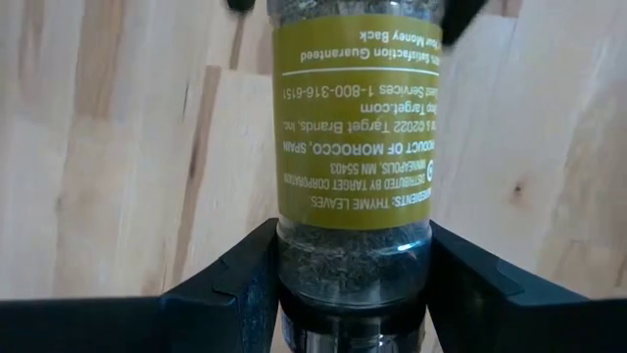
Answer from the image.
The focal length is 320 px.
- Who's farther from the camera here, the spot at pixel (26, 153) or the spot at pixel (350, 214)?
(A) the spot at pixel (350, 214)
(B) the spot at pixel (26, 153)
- (B)
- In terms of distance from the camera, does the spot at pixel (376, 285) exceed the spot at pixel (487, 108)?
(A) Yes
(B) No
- (B)
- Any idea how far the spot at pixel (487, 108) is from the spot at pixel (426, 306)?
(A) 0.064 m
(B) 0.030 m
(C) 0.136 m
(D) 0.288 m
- (C)
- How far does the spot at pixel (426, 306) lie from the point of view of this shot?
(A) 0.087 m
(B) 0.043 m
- (A)
